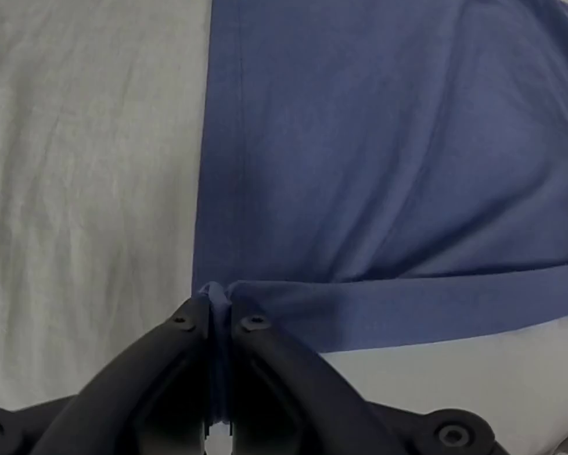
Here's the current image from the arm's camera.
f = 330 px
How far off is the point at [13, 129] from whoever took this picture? It's 128 mm away.
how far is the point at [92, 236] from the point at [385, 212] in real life Roughly 131 mm in a straight line.
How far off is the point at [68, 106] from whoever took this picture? 140 mm or so.
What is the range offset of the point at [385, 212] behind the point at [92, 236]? It's 30 mm farther away.
